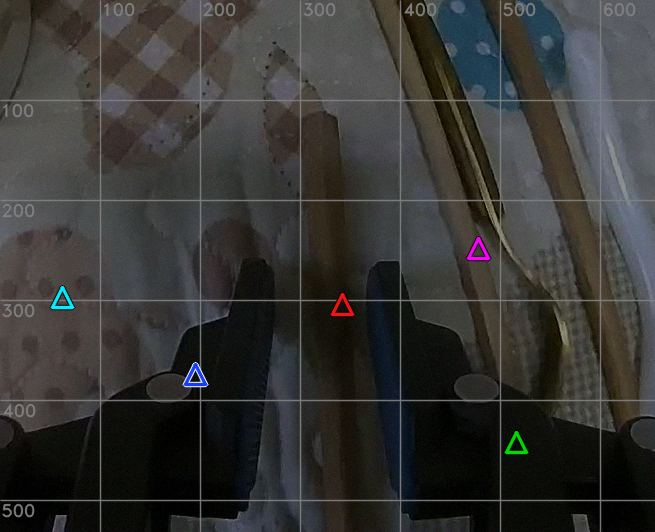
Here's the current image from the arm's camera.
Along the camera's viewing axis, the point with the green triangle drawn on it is 74 millimeters out.
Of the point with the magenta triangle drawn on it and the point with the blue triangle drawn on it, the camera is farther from the point with the magenta triangle drawn on it.
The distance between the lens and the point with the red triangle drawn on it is 136 millimeters.
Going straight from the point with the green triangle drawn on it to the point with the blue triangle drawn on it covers 51 millimeters.
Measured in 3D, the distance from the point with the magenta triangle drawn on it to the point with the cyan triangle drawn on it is 102 millimeters.
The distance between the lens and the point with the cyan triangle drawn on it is 129 millimeters.
